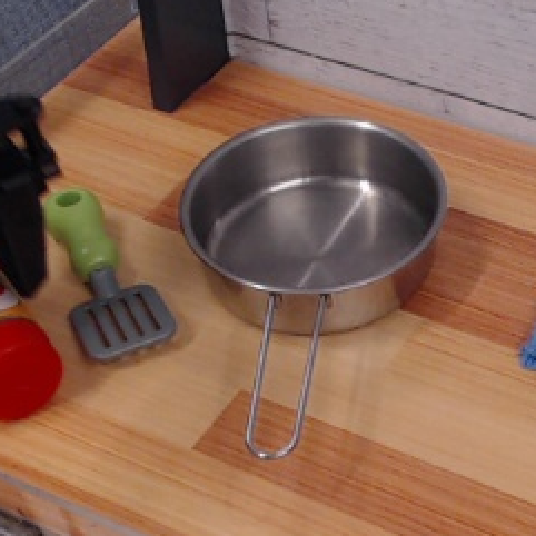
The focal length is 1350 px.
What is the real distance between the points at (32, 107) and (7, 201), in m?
0.03
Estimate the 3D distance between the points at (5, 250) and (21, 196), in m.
0.04
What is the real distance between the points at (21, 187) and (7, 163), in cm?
0.9
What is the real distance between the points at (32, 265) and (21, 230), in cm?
1.7
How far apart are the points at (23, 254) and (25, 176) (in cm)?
3.1
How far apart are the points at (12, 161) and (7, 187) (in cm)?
1.0
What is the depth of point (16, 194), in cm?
44.2
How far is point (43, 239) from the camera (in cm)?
46.2
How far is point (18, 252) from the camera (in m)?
0.46
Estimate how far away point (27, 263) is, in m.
0.46
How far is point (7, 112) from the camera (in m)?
0.44
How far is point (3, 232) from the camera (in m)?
0.46
